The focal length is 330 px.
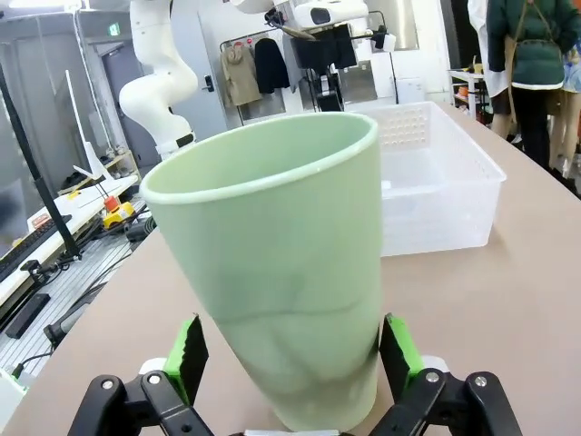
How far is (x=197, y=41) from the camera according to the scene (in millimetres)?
3449

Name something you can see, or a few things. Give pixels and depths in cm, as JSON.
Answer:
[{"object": "green cup", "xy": [272, 253], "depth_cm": 8.4}]

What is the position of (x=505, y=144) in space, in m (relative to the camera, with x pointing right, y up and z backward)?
(0.372, 0.148, -0.477)

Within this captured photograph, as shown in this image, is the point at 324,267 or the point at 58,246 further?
the point at 58,246

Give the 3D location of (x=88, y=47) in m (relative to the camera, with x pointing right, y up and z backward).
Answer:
(-2.409, 2.165, -2.954)

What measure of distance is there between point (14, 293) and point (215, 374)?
2.578 feet

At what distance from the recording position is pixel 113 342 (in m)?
0.271

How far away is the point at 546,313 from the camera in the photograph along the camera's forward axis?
18.9 centimetres

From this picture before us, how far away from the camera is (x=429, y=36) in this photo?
10.760ft

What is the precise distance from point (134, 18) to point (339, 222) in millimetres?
878

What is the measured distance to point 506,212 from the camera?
1.022 ft

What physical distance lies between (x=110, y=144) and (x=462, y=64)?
4379 millimetres

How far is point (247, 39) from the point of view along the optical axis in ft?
11.954

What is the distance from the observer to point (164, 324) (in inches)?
11.15

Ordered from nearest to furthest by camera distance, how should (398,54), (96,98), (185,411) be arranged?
(185,411)
(96,98)
(398,54)

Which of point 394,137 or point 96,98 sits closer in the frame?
point 394,137

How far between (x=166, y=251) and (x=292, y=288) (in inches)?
14.08

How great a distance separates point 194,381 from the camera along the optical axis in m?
0.111
